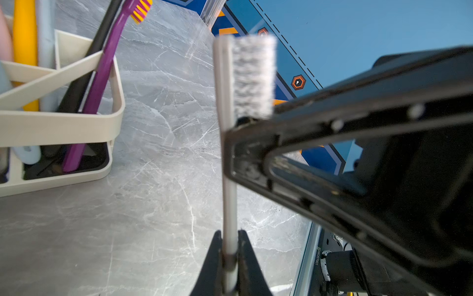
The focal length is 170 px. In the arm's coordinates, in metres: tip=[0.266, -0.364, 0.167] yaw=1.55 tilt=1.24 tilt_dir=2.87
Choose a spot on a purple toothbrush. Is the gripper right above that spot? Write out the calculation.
Purple toothbrush: at (76, 150)
Where the gripper would land: (152, 265)
Error right in the image ≈ -0.110 m
Error up in the image ≈ 0.081 m
Image right, in the arm's axes = (cos(yaw), sin(yaw)) = (cos(1.55), sin(1.55)) = (0.021, 1.000)
Image up, in the arm's axes = (-sin(yaw), cos(yaw)) = (-1.000, 0.021)
Move = error right × image right + error up × image up = -0.110 × (0.021, 1.000) + 0.081 × (-1.000, 0.021) = (-0.083, -0.108) m
Target = tip + move = (0.266, -0.364) + (-0.083, -0.108) = (0.183, -0.472) m
Length of the move = √((-0.083)² + (-0.108)²) = 0.136 m
Lined up (within 0.02 m)? 0.136 ≥ 0.02, so no
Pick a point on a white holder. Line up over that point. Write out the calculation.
White holder: at (50, 126)
Where the gripper would land: (152, 265)
Error right in the image ≈ -0.112 m
Error up in the image ≈ 0.056 m
Image right, in the arm's axes = (cos(yaw), sin(yaw)) = (cos(1.55), sin(1.55)) = (0.021, 1.000)
Image up, in the arm's axes = (-sin(yaw), cos(yaw)) = (-1.000, 0.021)
Move = error right × image right + error up × image up = -0.112 × (0.021, 1.000) + 0.056 × (-1.000, 0.021) = (-0.058, -0.111) m
Target = tip + move = (0.266, -0.364) + (-0.058, -0.111) = (0.208, -0.475) m
Length of the move = √((-0.058)² + (-0.111)²) = 0.125 m
Lined up before the move (within 0.02 m)? 0.125 ≥ 0.02, so no
